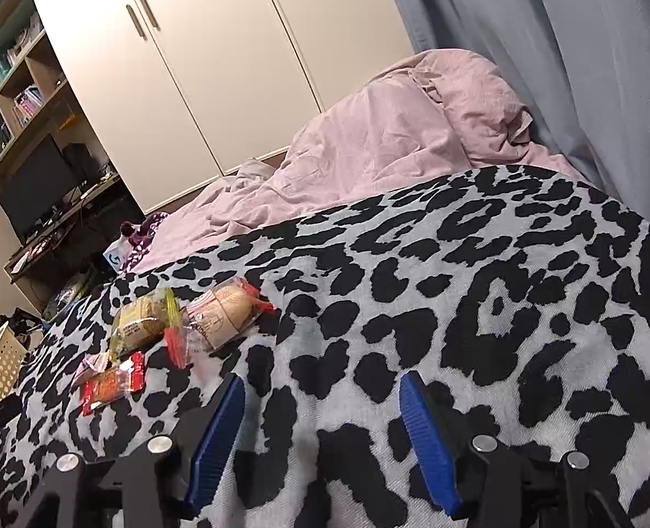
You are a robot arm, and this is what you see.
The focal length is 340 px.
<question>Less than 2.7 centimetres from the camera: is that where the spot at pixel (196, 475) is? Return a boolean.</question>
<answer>false</answer>
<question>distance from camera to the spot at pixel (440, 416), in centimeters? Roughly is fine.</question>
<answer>9</answer>
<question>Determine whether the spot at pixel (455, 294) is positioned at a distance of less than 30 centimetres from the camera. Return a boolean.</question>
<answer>true</answer>
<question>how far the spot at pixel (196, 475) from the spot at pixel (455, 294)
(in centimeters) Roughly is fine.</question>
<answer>15</answer>
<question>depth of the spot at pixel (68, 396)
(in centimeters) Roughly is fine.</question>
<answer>22</answer>
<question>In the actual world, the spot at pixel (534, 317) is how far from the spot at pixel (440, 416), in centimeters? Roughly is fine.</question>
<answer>9</answer>
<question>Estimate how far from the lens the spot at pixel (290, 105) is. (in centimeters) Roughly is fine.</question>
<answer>110</answer>
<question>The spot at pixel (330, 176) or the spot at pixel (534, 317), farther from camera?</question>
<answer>spot at pixel (330, 176)</answer>
